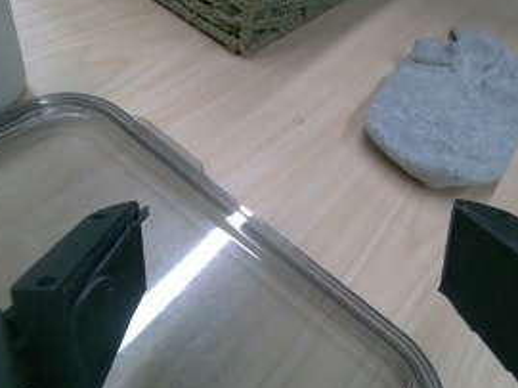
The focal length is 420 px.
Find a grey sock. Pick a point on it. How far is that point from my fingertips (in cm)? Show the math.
Where the fingertips would meet: pixel (290, 226), depth ≈ 11.4 cm
Grey sock: pixel (452, 107), depth ≈ 23.3 cm
Ahead = object depth − fingertip depth = 23.3 − 11.4 = 11.9 cm
Right of the fingertips ≈ 10.2 cm
Down from the fingertips ≈ -5.9 cm
Straight-line distance = √(ahead² + right² + down²) = √(11.9² + 10.2² + (-5.9)²) = 16.7 cm
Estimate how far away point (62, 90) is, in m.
0.194
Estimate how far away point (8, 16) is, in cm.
15.8
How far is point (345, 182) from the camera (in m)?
0.193
